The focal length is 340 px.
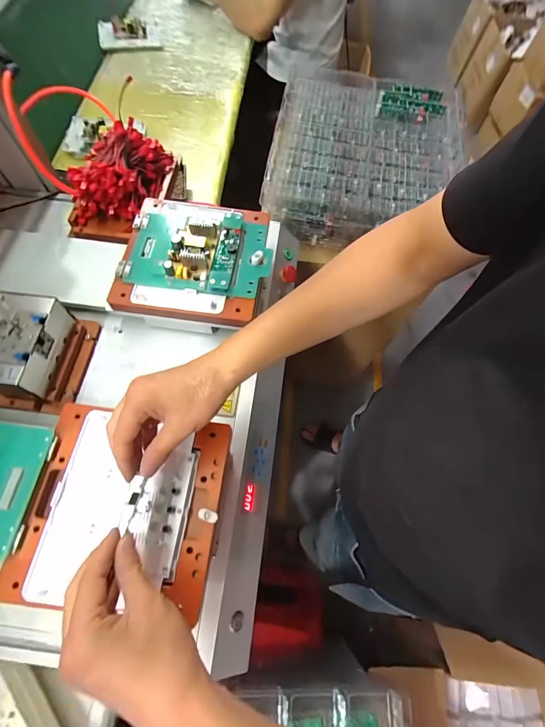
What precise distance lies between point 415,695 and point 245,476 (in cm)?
97.4

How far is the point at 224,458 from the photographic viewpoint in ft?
1.277

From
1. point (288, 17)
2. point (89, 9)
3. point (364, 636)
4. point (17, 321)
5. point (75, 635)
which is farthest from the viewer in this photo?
point (288, 17)

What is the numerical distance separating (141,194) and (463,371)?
55.7 centimetres

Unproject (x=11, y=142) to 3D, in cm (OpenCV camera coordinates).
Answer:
(-41.9, -35.4, 54.9)

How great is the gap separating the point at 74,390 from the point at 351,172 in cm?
61.9

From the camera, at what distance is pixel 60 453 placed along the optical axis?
379 mm

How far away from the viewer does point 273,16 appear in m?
1.125

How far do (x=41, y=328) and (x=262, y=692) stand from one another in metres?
0.612

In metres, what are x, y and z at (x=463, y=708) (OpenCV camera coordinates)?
(0.520, 0.940, 0.932)

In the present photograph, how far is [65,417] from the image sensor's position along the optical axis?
393 mm

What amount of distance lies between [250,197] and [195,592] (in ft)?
4.488

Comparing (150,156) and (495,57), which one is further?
(495,57)

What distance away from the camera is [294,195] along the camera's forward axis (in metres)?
0.638

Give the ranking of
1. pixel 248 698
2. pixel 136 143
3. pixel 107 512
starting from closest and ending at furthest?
pixel 107 512
pixel 248 698
pixel 136 143

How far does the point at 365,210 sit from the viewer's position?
642 mm

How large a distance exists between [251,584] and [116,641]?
0.211 metres

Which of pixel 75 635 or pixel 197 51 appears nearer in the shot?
pixel 75 635

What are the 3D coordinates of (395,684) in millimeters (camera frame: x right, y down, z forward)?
(334, 875, 932)

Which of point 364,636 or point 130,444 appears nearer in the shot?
point 130,444

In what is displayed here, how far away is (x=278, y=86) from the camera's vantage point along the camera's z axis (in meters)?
1.374

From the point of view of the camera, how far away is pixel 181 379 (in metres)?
0.321

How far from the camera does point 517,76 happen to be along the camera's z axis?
68.68 inches
